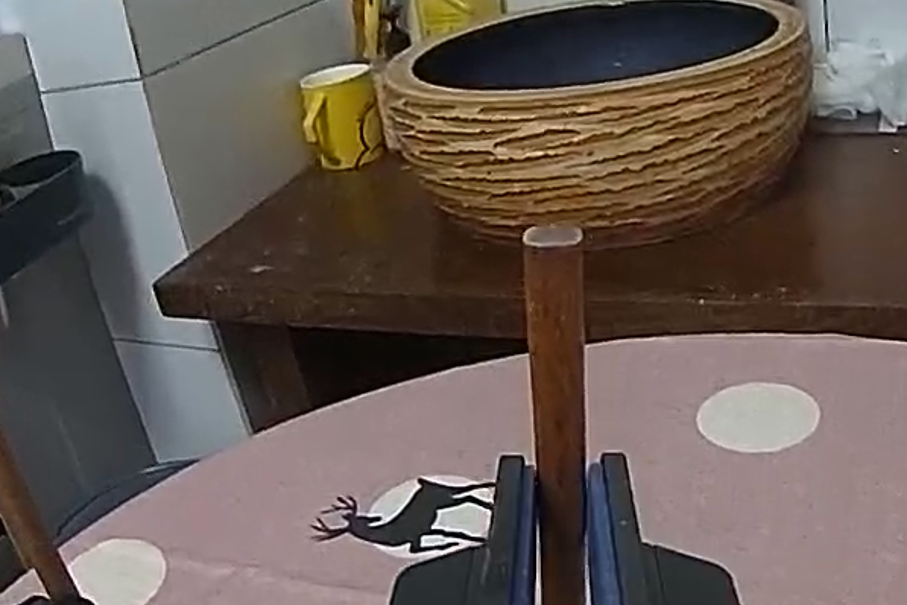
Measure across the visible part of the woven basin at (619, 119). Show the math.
Physical size ≈ 33.9 cm
Opposite edges: (395, 141), (805, 108)
Apparent size = √((805 − 395)² + (141 − 108)²) = 411 px
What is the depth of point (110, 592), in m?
0.450
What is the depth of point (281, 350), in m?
0.845
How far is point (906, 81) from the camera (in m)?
0.918
